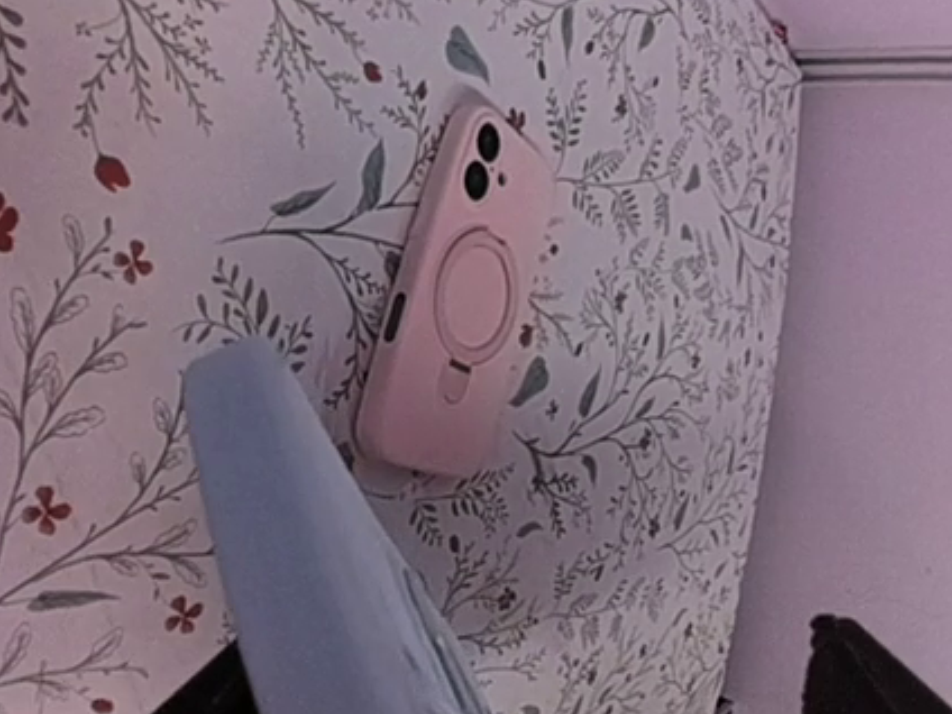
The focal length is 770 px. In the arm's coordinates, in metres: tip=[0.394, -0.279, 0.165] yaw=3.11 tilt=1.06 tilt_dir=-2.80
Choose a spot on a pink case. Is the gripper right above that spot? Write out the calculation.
Pink case: pixel (452, 295)
Where the gripper would land: (51, 429)
Error right in the image: about 0.162 m
Error up in the image: about 0.018 m
Image right, in the arm's axes = (cos(yaw), sin(yaw)) = (cos(3.11), sin(3.11)) = (-1.000, 0.032)
Image up, in the arm's axes = (-sin(yaw), cos(yaw)) = (-0.032, -1.000)
Move = error right * image right + error up * image up = 0.162 * (-1.000, 0.032) + 0.018 * (-0.032, -1.000) = (-0.163, -0.013) m
New position = tip + move = (0.394, -0.279) + (-0.163, -0.013) = (0.231, -0.292) m
Length of the move = sqrt((-0.163)^2 + (-0.013)^2) = 0.164 m
Lined up (within 0.02 m)? 0.164 >= 0.02, so no
